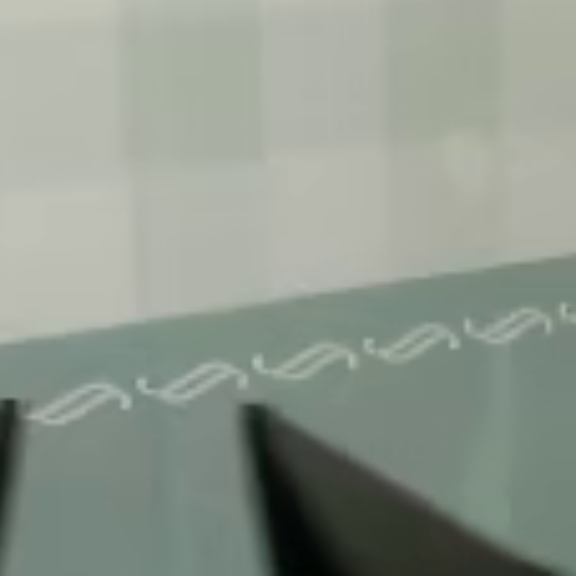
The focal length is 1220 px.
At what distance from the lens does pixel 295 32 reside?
0.330 meters

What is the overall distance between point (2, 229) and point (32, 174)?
0.053ft

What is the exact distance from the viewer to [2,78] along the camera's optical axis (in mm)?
294

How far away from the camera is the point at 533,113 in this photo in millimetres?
372

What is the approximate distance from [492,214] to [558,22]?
0.060 meters

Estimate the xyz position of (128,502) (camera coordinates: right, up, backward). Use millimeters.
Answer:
(-43, -58, -328)

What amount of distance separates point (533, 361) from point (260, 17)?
0.140 metres

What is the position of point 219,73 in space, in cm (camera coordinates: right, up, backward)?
(-1.8, 5.7, -32.2)

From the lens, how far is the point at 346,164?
0.344 m

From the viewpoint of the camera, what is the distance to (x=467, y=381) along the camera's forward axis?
37.5 centimetres

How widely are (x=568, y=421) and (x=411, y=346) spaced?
0.216 feet

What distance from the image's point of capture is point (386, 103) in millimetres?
347

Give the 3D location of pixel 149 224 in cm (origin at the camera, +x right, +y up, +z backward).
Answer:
(-3.7, 1.7, -31.9)

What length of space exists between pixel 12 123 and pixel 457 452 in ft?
0.558

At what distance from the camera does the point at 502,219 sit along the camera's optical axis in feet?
1.221

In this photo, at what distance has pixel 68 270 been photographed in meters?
0.310

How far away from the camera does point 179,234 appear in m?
0.323

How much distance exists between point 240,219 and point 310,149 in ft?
0.094
